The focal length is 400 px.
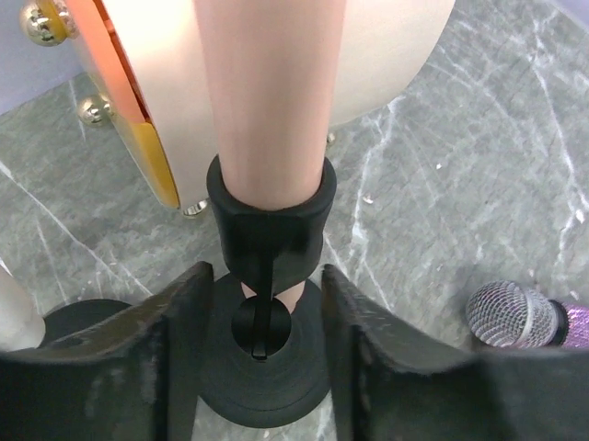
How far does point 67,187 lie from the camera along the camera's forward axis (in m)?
0.315

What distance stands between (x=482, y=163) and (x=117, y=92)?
0.330m

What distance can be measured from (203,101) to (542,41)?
43.9 centimetres

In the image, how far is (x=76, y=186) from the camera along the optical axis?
0.316 metres

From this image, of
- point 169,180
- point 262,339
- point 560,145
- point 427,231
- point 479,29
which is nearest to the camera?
point 262,339

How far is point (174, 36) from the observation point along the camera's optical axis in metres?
0.128

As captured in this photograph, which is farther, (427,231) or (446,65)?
(446,65)

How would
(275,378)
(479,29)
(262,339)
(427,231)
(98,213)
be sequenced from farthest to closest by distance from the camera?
(479,29), (427,231), (98,213), (275,378), (262,339)

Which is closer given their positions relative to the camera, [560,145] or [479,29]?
[560,145]

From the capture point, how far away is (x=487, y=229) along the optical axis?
34.5 centimetres

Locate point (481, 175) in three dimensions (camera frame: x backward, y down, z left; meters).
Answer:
(-0.363, -0.040, -0.170)

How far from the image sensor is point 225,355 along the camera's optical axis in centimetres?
26.8

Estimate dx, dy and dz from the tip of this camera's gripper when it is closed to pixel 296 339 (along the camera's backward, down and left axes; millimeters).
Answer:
(-128, 65, -12)

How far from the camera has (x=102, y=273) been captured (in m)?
0.295

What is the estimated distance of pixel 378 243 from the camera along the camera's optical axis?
32.9cm

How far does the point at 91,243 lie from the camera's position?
0.302 m

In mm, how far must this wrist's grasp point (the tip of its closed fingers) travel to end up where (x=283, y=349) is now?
143

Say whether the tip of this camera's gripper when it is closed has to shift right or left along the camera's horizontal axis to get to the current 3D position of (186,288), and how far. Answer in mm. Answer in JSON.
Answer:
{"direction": "left", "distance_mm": 20}

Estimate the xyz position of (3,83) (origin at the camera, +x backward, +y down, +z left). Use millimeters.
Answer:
(-317, -113, 239)

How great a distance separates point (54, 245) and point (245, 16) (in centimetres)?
28.7

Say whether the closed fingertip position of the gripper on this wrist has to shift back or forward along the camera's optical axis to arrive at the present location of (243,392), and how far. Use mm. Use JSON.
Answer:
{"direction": "forward", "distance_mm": 113}

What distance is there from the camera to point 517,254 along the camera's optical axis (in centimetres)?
34.0

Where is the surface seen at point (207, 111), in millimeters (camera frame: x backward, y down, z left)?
(-157, -43, 34)

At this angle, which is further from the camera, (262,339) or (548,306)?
(548,306)

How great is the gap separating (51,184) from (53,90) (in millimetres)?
93

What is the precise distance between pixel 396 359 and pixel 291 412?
0.754ft

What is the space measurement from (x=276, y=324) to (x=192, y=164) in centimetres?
8.1
